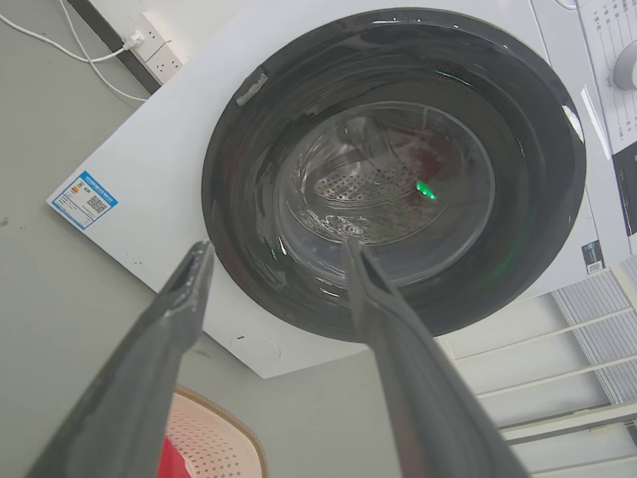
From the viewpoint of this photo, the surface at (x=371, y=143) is 48 centimetres away.
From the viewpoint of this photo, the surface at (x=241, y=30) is 36 centimetres away.
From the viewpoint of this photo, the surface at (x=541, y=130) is 39 centimetres away.
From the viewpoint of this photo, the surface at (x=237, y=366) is 80 centimetres away.
